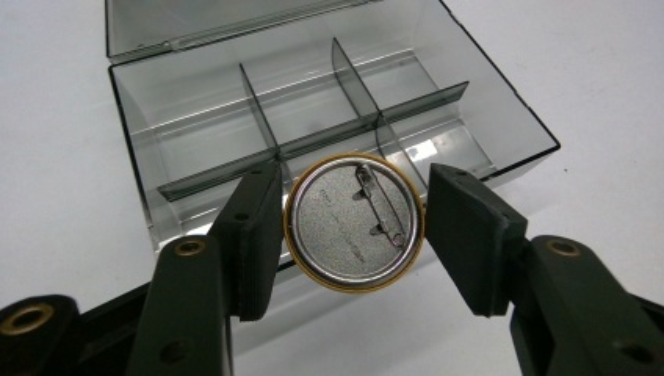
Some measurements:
How far away from the viewer does the round pin badge seen at (354, 224) sit?
a: 98 mm
b: 67 mm
Answer: a
Of the spot at pixel (475, 22) and the spot at pixel (75, 206), which has the smaller depth?
a: the spot at pixel (75, 206)
b: the spot at pixel (475, 22)
Answer: a
Depth to the spot at pixel (307, 210), please.
a: 99 mm
b: 211 mm
c: 47 mm
Answer: a
How far apart are the round pin badge seen at (354, 224) and the spot at pixel (348, 113) in real space, point to point?
a: 446 mm
b: 238 mm
c: 127 mm
Answer: c
Do you think the spot at pixel (348, 113) or the spot at pixel (354, 345) is closer to the camera?
a: the spot at pixel (348, 113)
b: the spot at pixel (354, 345)
Answer: b
